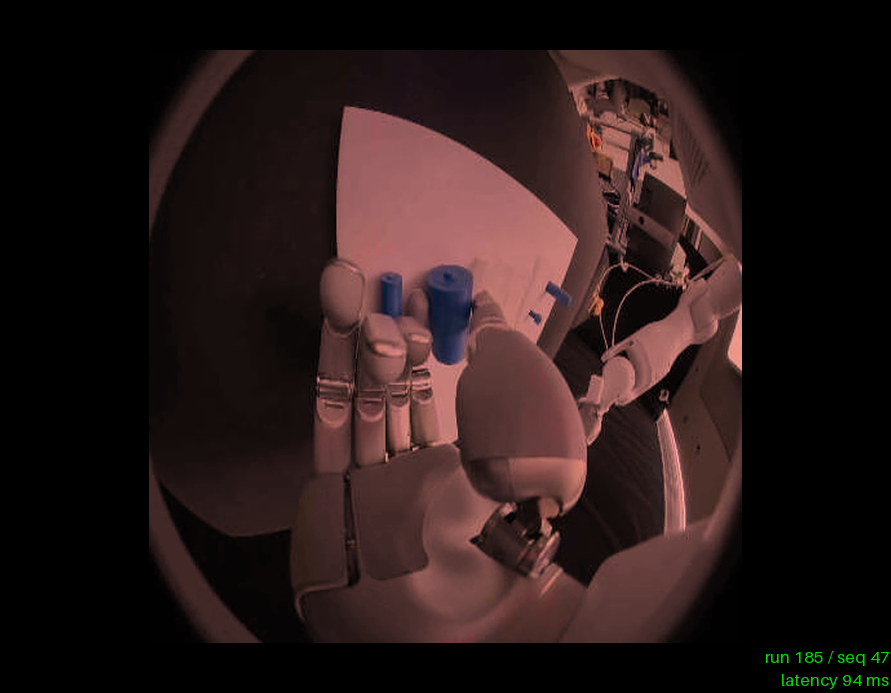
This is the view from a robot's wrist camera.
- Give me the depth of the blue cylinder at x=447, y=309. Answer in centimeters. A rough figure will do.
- Approximately 12 cm.
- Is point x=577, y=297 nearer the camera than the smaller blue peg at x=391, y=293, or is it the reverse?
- The smaller blue peg at x=391, y=293.
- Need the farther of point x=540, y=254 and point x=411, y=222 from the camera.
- Point x=540, y=254.
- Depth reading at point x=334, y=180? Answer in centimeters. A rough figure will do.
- Approximately 6 cm.
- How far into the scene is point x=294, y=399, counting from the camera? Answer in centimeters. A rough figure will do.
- Approximately 11 cm.
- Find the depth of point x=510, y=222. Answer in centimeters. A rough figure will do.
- Approximately 15 cm.
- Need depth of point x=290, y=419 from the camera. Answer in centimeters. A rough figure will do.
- Approximately 11 cm.
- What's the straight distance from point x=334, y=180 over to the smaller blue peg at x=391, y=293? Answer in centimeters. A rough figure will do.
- Approximately 6 cm.
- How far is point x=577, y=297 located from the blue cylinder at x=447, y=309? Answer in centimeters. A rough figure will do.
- Approximately 56 cm.
